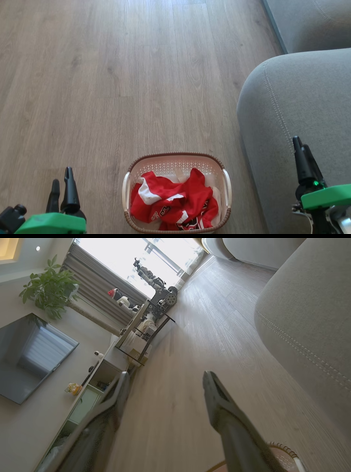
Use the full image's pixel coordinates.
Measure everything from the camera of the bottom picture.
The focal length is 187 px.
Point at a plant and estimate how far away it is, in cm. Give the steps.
Pixel: (50, 291)
Endpoints: (36, 306), (69, 270)
Size in pixels = √((69 − 36)² + (306 − 270)²) = 49 px
True size ≈ 90.6 cm
Distance from the camera = focal length × true size / size in pixels = 187 × 90.6 / 49 = 345.8 cm
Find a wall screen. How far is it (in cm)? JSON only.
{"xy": [11, 359], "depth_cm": 213.6}
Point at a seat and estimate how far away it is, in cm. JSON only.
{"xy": [337, 306], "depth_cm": 22.4}
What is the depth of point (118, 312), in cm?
411.6
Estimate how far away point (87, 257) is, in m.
3.844
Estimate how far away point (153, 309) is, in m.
3.818
